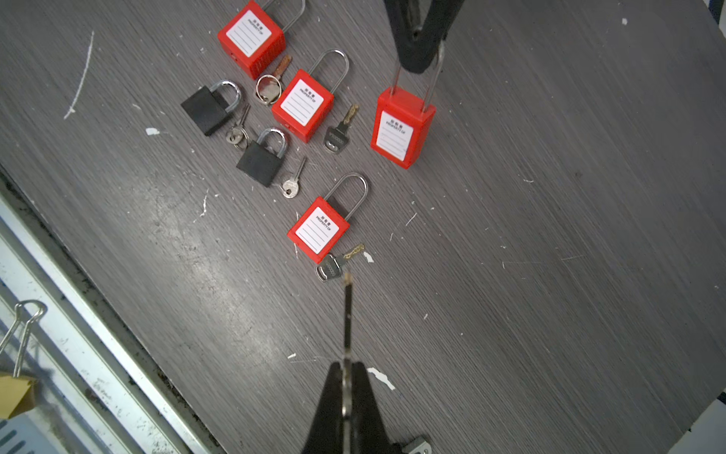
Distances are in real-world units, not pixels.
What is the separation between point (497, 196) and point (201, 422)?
14.22 inches

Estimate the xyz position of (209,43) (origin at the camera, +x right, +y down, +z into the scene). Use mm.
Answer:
(-131, -166, 243)

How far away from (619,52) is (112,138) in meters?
0.54

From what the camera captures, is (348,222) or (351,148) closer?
(348,222)

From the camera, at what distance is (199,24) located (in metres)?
0.24

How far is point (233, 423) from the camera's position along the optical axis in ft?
0.78

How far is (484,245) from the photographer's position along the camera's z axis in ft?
0.88

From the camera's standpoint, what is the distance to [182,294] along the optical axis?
23.6cm

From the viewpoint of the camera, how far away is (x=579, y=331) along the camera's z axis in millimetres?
279

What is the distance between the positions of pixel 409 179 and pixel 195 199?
0.682ft

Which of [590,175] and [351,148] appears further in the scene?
[590,175]

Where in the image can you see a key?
(347, 314)

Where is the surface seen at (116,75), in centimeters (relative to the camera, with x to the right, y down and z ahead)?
(-21.1, -13.3, 23.4)

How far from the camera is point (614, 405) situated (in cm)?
28.2

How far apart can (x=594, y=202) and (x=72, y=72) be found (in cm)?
53.8

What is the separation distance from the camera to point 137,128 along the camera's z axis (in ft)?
0.77

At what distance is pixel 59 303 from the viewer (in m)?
0.22

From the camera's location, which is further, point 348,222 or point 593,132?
point 593,132
